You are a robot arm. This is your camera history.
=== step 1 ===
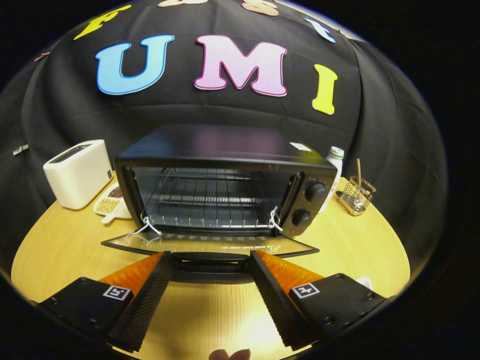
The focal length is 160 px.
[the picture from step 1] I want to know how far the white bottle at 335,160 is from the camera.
13.8 inches.
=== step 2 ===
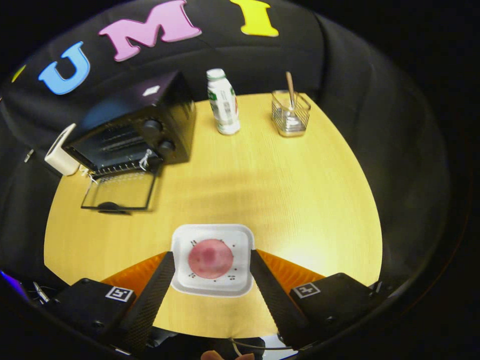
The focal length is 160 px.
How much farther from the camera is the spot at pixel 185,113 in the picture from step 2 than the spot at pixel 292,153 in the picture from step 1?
5.5 inches.
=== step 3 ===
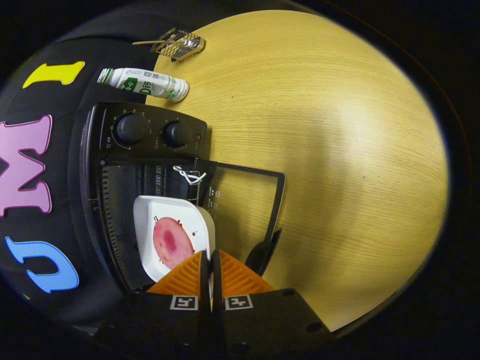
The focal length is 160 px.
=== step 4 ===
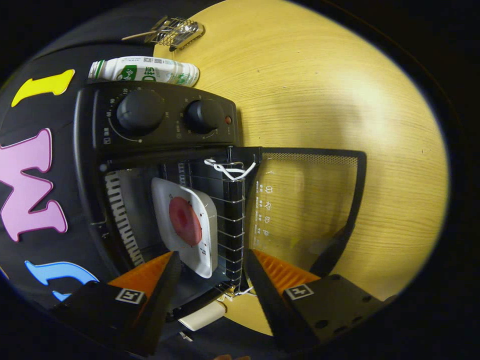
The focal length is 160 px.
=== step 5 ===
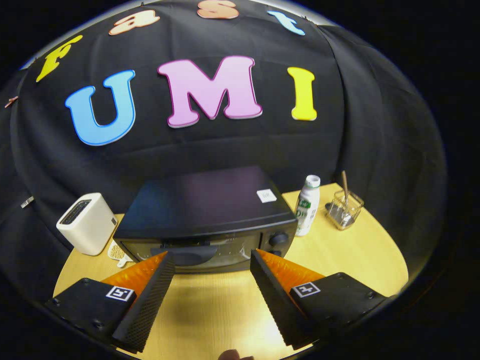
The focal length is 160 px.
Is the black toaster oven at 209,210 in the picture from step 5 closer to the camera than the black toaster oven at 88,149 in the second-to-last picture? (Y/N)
N.
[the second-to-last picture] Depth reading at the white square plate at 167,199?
8.4 inches.
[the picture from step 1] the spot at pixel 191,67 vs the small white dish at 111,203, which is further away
The spot at pixel 191,67.
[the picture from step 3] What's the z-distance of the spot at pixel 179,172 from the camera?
8.6 inches.
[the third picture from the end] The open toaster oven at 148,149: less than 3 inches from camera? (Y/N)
N.
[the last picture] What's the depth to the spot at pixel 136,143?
21.6 inches.
